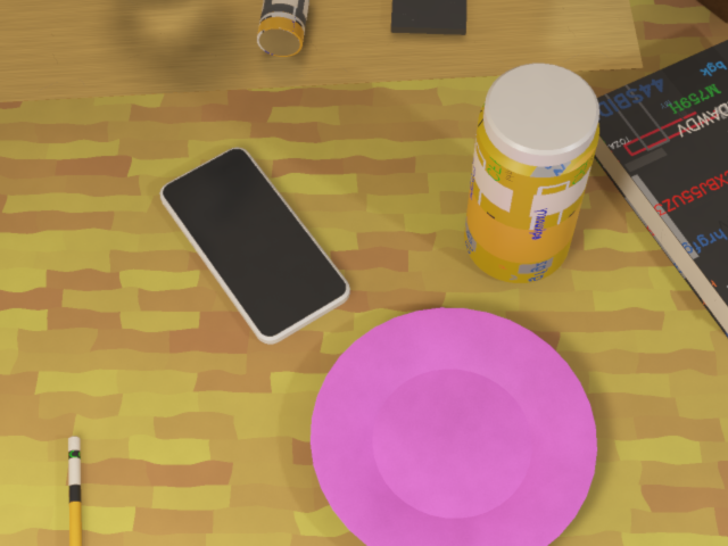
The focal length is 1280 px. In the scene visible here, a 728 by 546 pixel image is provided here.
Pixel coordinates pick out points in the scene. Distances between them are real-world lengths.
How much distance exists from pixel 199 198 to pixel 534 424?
0.885 feet

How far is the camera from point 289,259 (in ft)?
2.75

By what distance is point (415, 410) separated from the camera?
0.79 metres

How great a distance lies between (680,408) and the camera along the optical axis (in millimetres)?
793

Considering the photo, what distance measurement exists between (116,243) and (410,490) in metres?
0.26

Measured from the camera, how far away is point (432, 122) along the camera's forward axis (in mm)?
900

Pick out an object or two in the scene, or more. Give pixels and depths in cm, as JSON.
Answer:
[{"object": "plate", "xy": [453, 433], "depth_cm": 78.1}, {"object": "phone", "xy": [255, 245], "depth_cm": 84.2}, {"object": "jar", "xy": [530, 171], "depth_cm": 72.1}]

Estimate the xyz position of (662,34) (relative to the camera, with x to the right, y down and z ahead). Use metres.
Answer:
(0.218, -0.174, 0.937)

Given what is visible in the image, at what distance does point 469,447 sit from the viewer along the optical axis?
77.7 cm

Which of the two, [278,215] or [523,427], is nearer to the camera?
[523,427]

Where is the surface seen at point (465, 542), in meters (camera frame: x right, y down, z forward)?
(0.059, 0.156, 0.741)

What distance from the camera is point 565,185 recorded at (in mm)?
735

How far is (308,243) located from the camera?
2.764 feet

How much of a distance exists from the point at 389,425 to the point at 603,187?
230 millimetres

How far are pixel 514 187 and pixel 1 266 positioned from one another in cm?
34.9

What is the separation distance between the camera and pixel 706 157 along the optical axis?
0.85 metres

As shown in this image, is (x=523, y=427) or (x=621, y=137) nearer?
(x=523, y=427)
